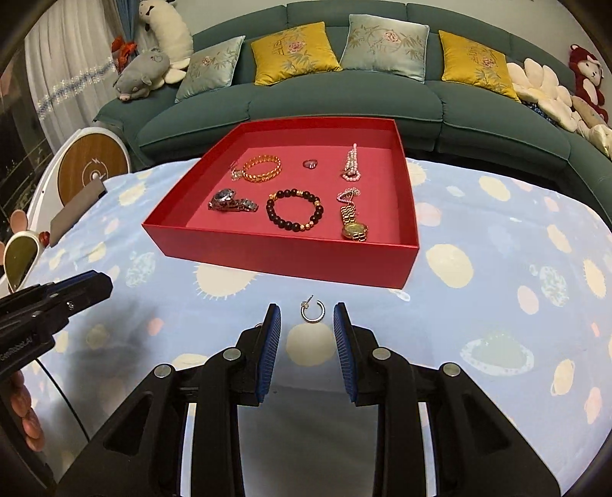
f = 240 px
Prompt: If I'm looking through this camera, how far away is pixel 278,348? I need it in millimetres.
Response: 153 mm

Prompt: Guess how far pixel 158,321 is from the lens. I need it in millimetres.
Response: 175 mm

Prompt: Need depth of pixel 161,105 from the camera. I need it in millimetres.
Response: 1002 mm

